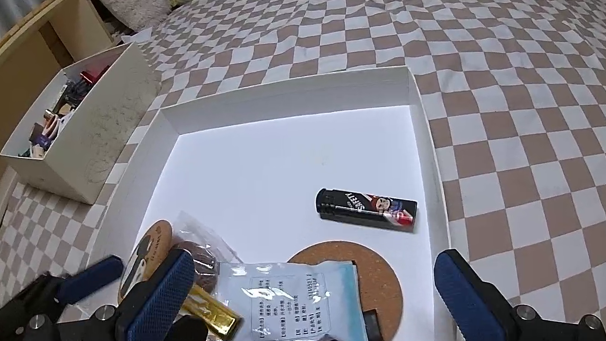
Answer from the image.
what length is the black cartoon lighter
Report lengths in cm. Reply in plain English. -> Roughly 8cm at its longest.
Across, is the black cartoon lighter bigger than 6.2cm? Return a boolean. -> false
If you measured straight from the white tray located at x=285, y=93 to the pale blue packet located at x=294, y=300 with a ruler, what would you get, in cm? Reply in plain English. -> They're about 21cm apart.
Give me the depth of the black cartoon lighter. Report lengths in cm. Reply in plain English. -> Close to 22cm.
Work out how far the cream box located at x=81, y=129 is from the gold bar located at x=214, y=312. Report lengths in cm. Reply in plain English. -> About 34cm apart.
